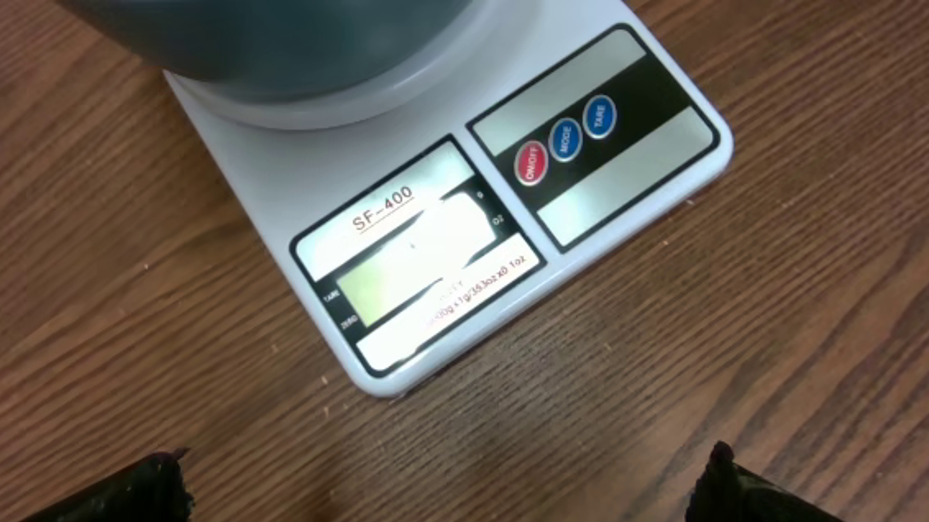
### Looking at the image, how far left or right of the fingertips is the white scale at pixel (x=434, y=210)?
0.004m to the left

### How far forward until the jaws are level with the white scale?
approximately 0.102m

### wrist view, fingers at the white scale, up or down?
up

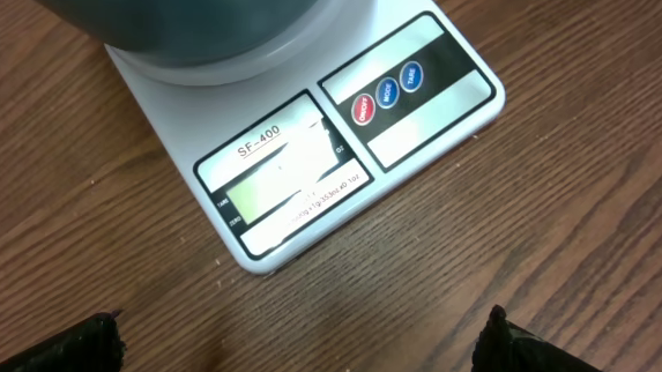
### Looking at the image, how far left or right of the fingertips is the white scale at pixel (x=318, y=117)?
0.007m to the right

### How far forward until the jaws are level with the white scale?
approximately 0.109m

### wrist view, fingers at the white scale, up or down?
up

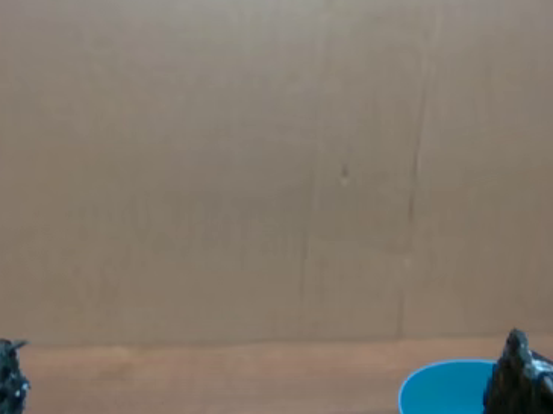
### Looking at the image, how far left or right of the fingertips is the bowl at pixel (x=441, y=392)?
0.149m to the right

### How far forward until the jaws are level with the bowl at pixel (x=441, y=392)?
approximately 0.226m

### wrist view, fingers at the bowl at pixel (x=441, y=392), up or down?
down

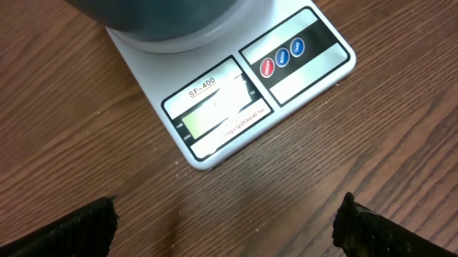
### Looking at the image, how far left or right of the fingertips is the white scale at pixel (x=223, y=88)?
0.004m to the left

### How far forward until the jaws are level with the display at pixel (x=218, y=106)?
approximately 0.095m

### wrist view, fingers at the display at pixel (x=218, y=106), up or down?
up

